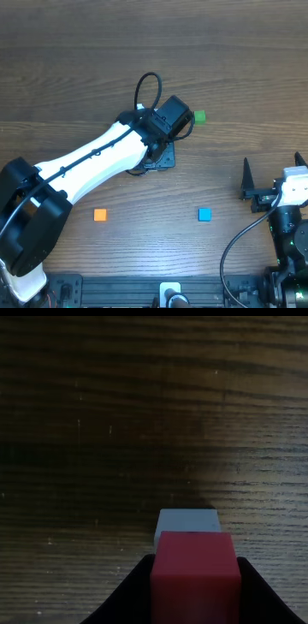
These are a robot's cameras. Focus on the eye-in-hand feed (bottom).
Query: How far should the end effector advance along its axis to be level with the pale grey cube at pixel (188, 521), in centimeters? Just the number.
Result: 2.3
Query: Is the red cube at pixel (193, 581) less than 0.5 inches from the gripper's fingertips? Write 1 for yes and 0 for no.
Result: 0
